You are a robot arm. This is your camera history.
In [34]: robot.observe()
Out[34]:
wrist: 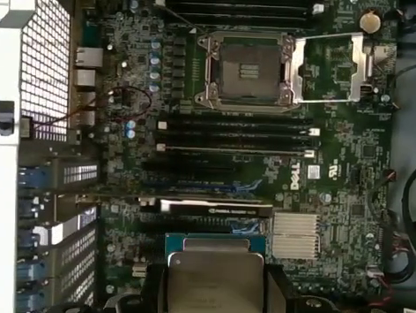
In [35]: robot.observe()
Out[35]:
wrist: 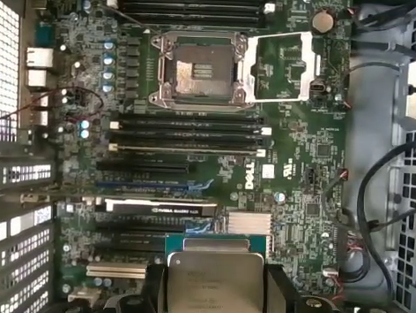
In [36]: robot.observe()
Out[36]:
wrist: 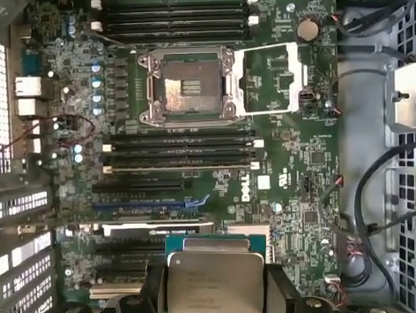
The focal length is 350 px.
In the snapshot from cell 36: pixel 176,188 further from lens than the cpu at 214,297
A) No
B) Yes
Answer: B
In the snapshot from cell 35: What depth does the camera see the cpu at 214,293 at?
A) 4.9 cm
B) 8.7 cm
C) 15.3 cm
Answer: C
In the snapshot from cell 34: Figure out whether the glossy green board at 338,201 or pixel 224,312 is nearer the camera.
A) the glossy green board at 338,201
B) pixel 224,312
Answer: B
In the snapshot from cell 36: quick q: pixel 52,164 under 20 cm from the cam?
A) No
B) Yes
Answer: A
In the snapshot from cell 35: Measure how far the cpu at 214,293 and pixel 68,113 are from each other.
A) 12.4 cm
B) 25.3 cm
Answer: B
